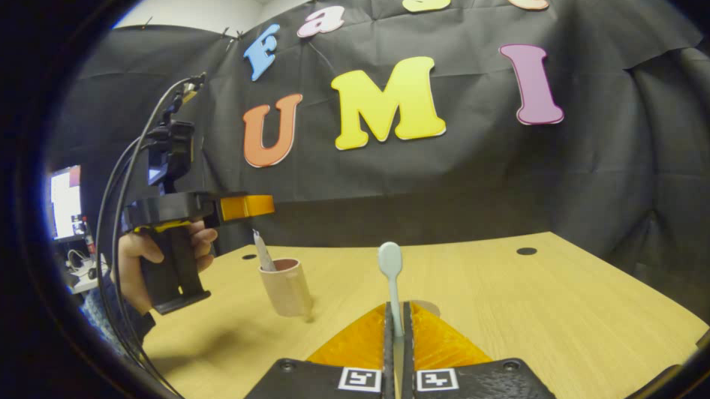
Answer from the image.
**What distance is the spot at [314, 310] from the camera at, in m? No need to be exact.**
0.37 meters

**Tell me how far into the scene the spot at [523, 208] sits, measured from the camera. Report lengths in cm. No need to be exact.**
55 centimeters

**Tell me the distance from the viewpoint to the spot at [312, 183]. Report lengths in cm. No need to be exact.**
79 centimeters

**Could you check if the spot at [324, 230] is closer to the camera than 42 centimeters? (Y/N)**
N

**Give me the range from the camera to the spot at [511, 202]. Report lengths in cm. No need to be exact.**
56 centimeters

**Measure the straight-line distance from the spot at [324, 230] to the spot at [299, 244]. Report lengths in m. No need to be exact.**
0.13 meters

